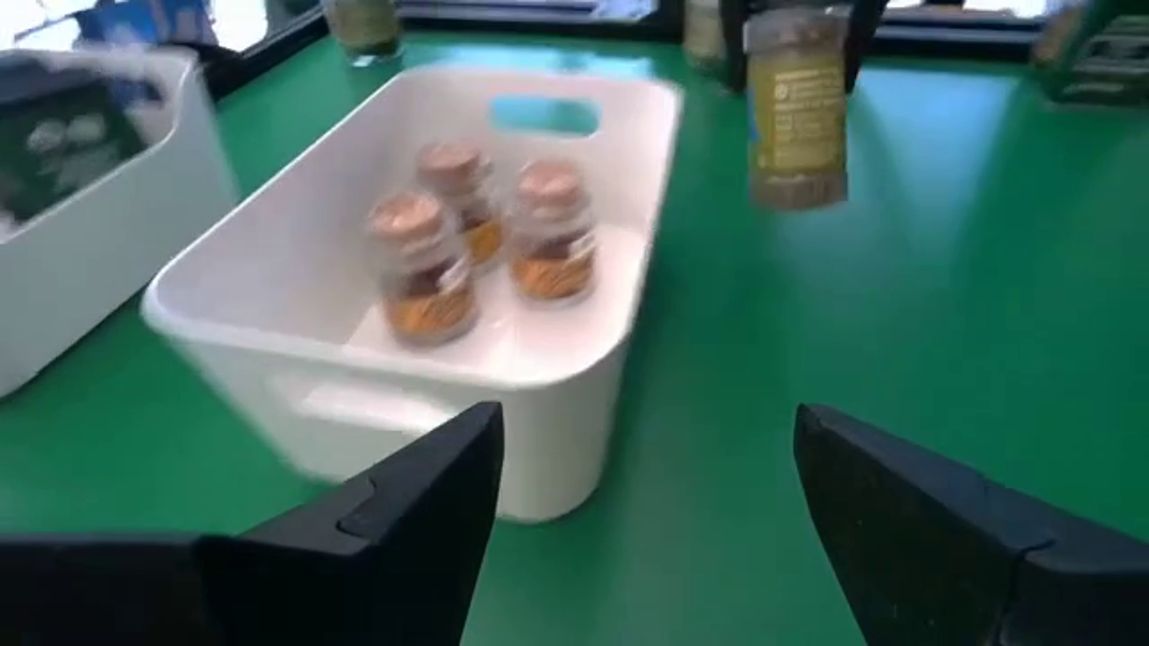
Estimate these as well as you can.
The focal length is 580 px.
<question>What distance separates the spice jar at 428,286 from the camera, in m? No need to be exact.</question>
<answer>About 0.23 metres.</answer>
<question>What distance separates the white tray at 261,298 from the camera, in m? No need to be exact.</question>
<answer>About 0.21 metres.</answer>
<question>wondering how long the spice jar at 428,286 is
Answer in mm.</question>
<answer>around 64 millimetres</answer>
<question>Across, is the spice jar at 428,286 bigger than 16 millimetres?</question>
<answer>yes</answer>
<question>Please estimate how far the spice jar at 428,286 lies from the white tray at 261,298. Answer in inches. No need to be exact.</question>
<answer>2 inches</answer>
